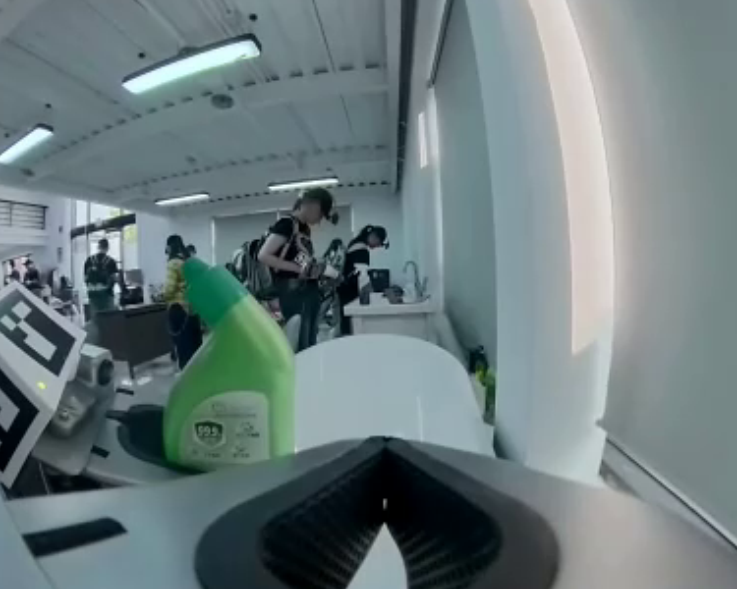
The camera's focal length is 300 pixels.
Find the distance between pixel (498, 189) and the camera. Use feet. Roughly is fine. Roughly 2 feet from the viewpoint.
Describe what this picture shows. A green bottle with a teal cap stands in front of a black gripper in a bright white room, where several people wearing dark clothes or backpacks stand in the background, some near a sink.
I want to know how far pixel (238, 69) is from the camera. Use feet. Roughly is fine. Looks like 7 feet.
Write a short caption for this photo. A gripper's view of a green bottle in a busy, white-walled room.
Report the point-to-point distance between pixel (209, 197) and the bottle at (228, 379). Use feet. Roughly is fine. Looks like 16 feet.
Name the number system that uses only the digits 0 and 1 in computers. Binary
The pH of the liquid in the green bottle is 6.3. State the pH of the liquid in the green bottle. The liquid in the green bottle has a pH of 6.3.
